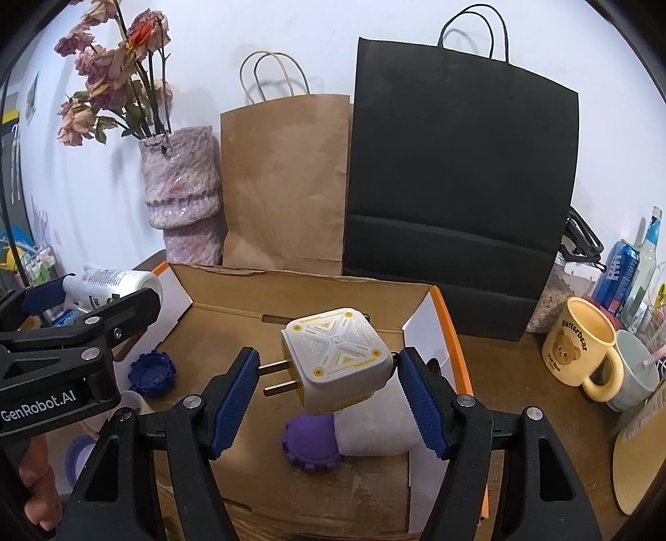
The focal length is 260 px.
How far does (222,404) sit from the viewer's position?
0.070m

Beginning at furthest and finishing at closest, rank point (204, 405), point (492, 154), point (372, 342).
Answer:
point (492, 154) > point (372, 342) > point (204, 405)

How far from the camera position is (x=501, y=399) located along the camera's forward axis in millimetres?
198

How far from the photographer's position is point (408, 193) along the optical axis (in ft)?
0.766

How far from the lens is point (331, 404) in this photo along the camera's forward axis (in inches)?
4.06

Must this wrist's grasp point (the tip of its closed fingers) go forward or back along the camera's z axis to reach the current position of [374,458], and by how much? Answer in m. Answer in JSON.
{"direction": "forward", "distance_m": 0.033}

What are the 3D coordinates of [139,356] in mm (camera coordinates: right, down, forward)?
(-204, 80, 211)

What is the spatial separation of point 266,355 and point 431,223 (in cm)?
21.8

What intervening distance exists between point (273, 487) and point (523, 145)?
0.367 m

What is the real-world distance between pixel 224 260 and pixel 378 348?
1.144ft

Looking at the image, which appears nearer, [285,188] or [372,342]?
[372,342]

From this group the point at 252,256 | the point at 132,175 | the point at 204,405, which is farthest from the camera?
the point at 132,175

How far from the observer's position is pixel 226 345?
0.262 m

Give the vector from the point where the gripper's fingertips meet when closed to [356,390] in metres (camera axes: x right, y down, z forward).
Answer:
(0.010, 0.009, -0.027)

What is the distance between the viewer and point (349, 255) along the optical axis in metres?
0.282

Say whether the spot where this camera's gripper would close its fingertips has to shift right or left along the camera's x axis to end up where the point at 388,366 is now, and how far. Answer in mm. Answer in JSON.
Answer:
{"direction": "right", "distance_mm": 24}

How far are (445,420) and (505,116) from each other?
10.31 inches

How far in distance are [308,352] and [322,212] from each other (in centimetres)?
23.1

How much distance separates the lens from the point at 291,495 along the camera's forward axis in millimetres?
135

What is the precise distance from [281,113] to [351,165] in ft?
0.430

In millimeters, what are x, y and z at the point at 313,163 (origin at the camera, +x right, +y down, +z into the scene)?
(-19, -144, 284)

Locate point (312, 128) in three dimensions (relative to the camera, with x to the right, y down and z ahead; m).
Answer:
(-0.020, -0.184, 0.266)

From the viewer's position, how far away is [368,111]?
20.4 centimetres

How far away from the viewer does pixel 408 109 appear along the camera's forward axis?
193 millimetres

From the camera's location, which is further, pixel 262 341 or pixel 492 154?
pixel 262 341

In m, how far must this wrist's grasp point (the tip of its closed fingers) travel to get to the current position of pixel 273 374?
0.127

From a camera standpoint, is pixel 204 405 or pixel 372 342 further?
pixel 372 342
